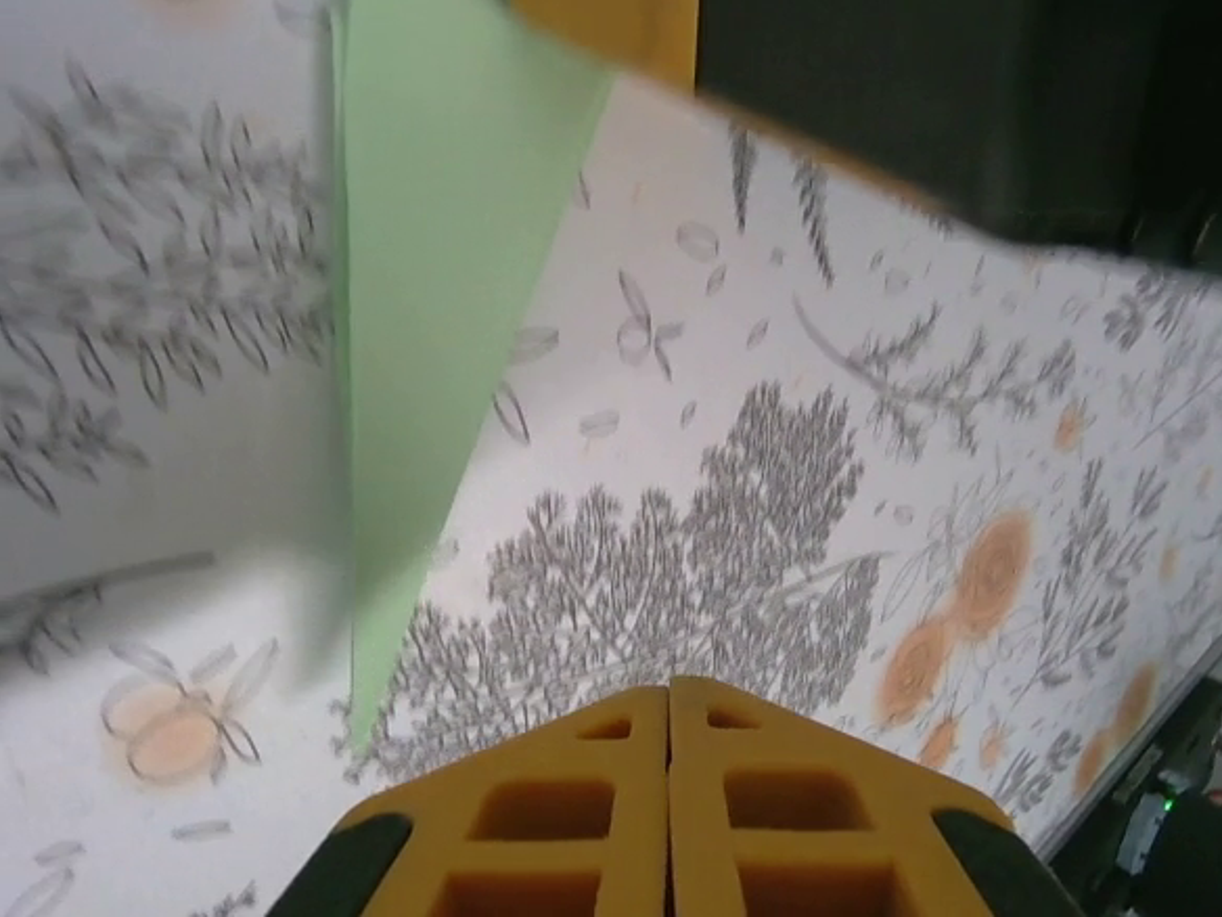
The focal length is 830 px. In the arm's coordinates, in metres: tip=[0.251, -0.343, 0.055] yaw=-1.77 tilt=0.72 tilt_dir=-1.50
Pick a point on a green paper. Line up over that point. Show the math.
Green paper: at (473, 112)
Where the gripper would land: (474, 580)
Offset right in the image: about 0.004 m
Offset up in the image: about 0.069 m
Image right, in the arm's axes = (cos(yaw), sin(yaw)) = (cos(-1.77), sin(-1.77)) = (-0.198, -0.980)
Image up, in the arm's axes = (-sin(yaw), cos(yaw)) = (0.980, -0.198)
Move = offset right * image right + offset up * image up = 0.004 * (-0.198, -0.980) + 0.069 * (0.980, -0.198) = (0.067, -0.018) m
Goal = tip + move = (0.251, -0.343) + (0.067, -0.018) = (0.318, -0.361) m
Length of the move = sqrt(0.067^2 + (-0.018)^2) = 0.069 m
Already lined up (within 0.02 m)? 0.069 >= 0.02, so no
